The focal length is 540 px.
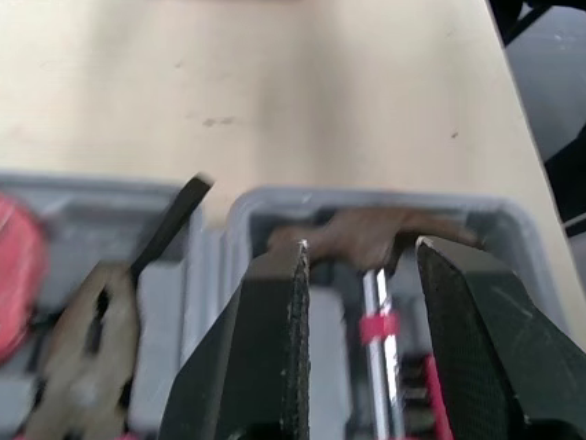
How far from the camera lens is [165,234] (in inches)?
7.39

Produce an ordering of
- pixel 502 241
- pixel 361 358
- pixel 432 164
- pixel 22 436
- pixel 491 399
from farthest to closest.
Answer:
pixel 432 164 > pixel 502 241 > pixel 361 358 > pixel 22 436 > pixel 491 399

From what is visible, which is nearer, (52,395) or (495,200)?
(52,395)

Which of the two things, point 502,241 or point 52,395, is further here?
point 502,241

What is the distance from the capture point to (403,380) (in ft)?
0.57

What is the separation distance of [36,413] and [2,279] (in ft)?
0.14

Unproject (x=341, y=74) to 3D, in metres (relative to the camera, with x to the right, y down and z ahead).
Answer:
(0.024, -0.071, 0.262)

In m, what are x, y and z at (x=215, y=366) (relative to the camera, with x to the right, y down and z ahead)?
(-0.009, 0.018, 0.067)

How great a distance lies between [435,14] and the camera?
297 mm

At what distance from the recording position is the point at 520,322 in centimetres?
6.8

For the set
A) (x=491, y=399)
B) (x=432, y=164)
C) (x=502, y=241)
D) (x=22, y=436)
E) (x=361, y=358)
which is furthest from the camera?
(x=432, y=164)

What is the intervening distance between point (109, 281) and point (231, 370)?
124mm

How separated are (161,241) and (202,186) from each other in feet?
0.08

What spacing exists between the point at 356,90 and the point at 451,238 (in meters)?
0.10

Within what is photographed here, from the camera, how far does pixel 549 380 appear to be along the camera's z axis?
0.06 meters

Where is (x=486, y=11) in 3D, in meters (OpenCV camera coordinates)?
(0.112, -0.120, 0.303)

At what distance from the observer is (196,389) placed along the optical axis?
6.5 cm

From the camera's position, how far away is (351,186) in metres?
0.23

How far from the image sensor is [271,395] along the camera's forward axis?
0.06 meters

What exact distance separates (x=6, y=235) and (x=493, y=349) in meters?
0.17

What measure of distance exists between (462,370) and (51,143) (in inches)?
7.59

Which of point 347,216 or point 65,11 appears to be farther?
point 65,11

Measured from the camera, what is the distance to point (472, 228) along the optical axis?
8.15 inches
